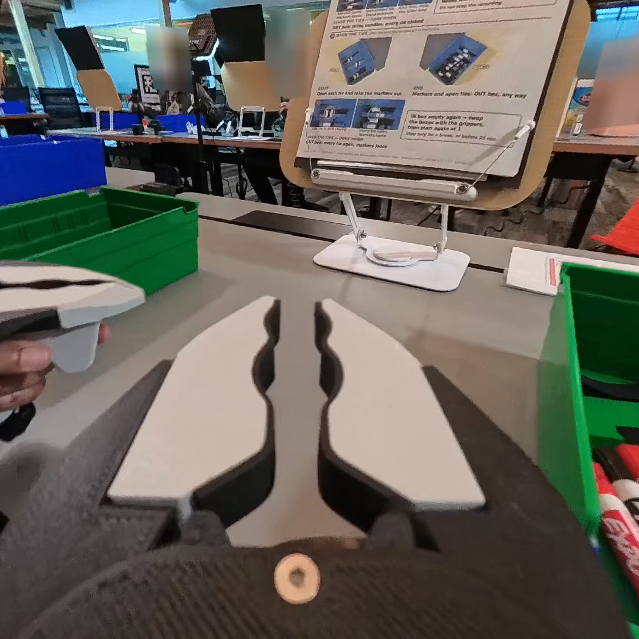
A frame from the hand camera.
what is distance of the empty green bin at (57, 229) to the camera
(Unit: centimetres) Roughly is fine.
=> about 54 cm
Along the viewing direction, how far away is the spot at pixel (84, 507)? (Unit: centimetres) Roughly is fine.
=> about 6 cm
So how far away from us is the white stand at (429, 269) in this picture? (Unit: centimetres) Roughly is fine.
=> about 59 cm
